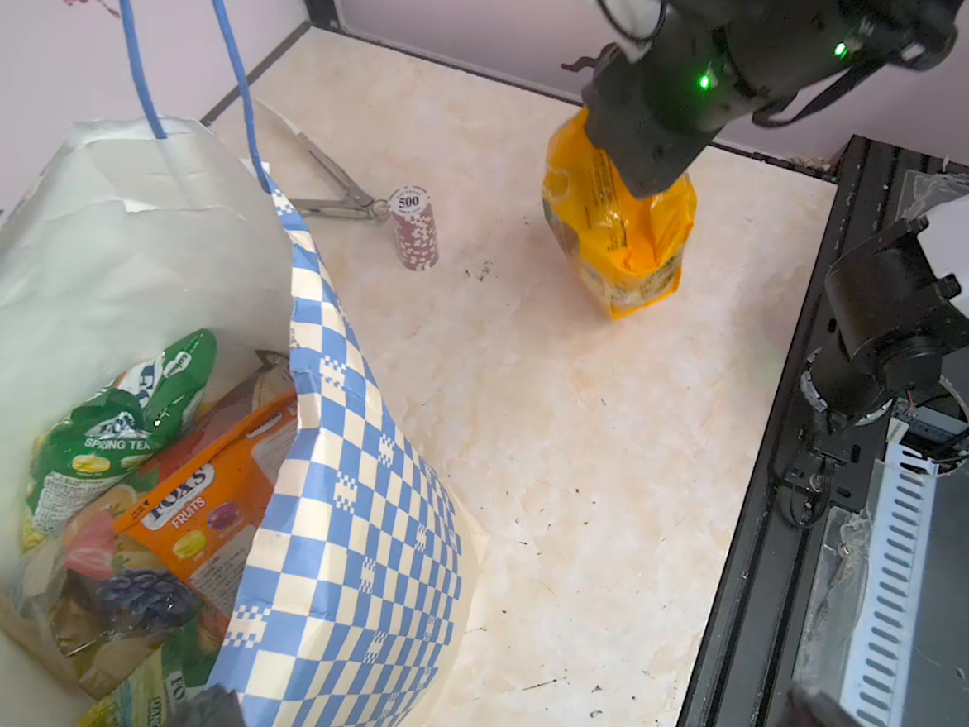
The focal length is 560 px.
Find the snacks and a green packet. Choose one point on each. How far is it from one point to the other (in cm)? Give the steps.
Snacks: pixel (102, 586), depth ≈ 31.2 cm
Green packet: pixel (110, 437), depth ≈ 32.6 cm
Gap across the image ≈ 7.8 cm
Depth gap = 32.6 − 31.2 = 1.4 cm
Total distance = √(gap across the image² + depth gap²) = √(7.8² + 1.4²) = 7.9 cm
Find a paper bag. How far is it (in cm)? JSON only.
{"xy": [354, 549], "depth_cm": 20.2}
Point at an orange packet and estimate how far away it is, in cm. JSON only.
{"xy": [197, 508], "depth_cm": 29.8}
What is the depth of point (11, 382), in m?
0.319
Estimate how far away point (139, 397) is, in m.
0.352
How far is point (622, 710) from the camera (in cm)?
38.6
